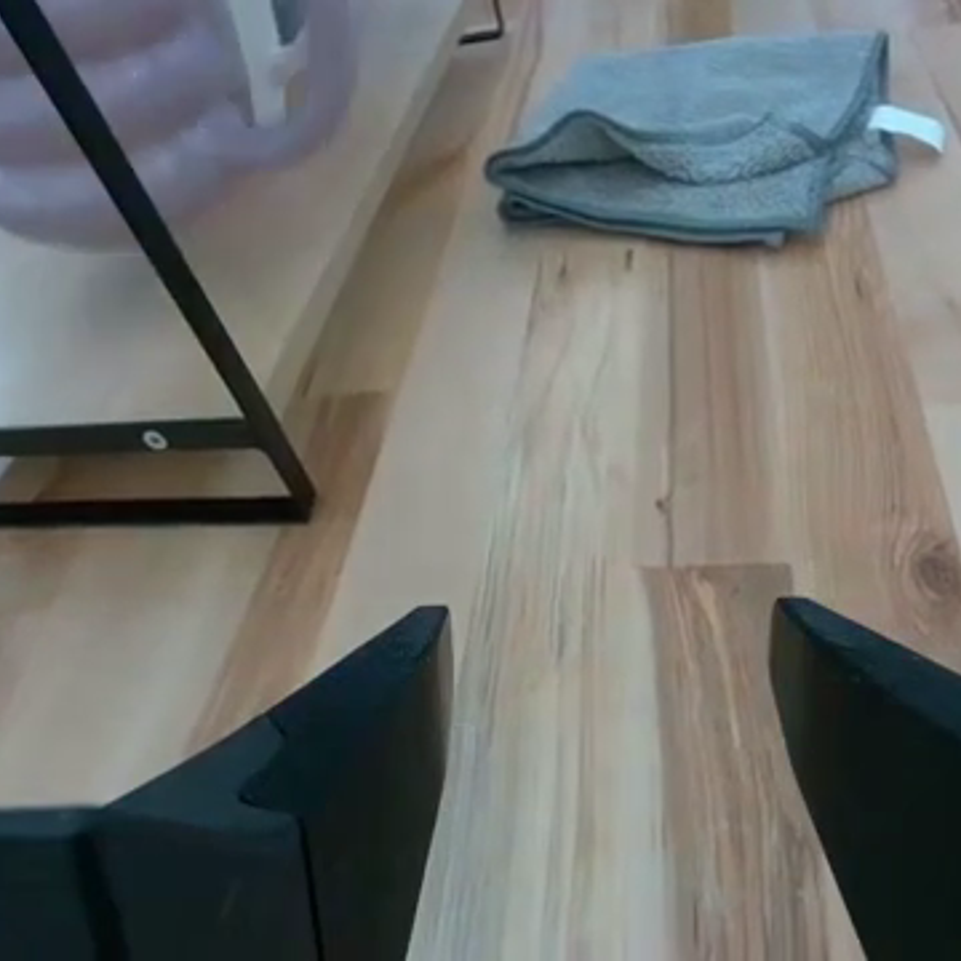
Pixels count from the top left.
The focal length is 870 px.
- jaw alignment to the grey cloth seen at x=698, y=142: 61 millimeters right / 69 millimeters up
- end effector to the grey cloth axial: 295 millimeters
